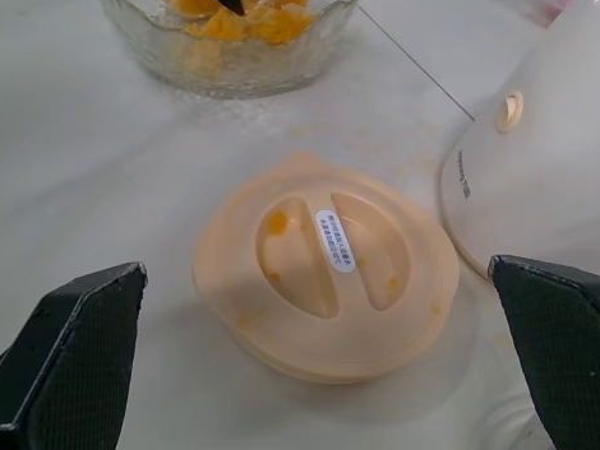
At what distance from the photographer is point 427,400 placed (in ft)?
0.799

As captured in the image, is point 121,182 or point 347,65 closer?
point 121,182

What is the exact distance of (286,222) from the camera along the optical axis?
0.890 ft

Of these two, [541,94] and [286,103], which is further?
[286,103]

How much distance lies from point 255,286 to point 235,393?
0.051m

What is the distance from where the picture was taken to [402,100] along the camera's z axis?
1.291 ft

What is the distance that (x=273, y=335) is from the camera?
231 mm

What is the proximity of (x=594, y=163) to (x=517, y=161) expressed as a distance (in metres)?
0.036

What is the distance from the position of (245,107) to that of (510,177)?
180 mm

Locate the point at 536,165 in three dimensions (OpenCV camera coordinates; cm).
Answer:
(11.5, -2.9, 25.0)

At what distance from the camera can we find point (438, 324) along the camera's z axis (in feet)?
0.831

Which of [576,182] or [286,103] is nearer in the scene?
[576,182]

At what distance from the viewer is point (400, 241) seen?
27.9 centimetres

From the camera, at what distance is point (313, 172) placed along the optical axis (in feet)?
0.965

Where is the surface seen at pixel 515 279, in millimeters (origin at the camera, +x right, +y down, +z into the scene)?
(40, 10, 96)

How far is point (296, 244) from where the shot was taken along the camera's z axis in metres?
0.264

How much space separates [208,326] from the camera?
0.244 metres

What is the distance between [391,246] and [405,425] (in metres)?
0.093

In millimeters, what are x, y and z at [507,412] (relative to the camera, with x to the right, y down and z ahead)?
(102, 93, 248)

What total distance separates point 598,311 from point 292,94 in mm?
321

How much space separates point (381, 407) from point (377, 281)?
2.46 inches
